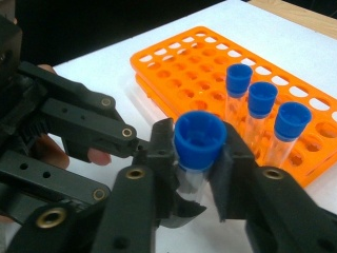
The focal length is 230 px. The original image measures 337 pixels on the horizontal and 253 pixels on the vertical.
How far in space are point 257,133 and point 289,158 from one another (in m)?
0.045

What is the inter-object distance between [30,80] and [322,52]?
1.257ft

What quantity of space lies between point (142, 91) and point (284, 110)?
22.7cm

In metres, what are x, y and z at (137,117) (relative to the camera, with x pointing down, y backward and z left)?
(-0.011, -0.291, 0.039)

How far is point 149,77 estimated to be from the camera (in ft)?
0.876

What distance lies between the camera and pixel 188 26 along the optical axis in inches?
16.98

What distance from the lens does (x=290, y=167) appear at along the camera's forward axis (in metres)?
0.173

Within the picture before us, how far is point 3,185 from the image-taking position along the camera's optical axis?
87 mm

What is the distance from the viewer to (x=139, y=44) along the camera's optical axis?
0.406 m

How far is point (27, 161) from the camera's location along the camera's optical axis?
0.096m

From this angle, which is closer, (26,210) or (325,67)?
(26,210)

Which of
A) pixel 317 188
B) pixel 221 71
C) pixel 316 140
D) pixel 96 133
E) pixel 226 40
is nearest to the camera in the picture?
pixel 96 133

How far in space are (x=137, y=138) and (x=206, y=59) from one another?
0.189 metres

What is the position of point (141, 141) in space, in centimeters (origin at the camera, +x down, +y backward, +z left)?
(0.8, -12.2, 1.4)

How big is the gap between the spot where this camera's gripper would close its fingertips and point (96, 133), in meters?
0.045

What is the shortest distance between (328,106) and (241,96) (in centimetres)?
12.9

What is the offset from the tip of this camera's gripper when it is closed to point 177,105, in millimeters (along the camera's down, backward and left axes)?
(-27, -118, 0)

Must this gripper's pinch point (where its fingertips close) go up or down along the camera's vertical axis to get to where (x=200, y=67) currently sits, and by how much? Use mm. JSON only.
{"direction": "up", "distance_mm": 76}

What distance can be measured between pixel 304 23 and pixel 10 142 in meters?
0.500

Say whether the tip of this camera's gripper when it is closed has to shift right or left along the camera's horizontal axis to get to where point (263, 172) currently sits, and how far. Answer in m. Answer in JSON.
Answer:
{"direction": "right", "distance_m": 0.021}

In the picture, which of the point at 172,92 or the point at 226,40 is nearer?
the point at 172,92

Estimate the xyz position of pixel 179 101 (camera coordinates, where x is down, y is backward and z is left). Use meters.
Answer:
(-0.025, -0.233, -0.011)

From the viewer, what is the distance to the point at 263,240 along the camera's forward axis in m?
0.063

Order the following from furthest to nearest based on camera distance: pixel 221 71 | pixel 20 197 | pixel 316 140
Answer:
pixel 221 71 > pixel 316 140 > pixel 20 197

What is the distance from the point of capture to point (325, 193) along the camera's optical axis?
0.205 meters

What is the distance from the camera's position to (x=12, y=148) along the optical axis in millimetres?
104

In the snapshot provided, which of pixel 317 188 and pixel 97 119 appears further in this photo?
pixel 317 188
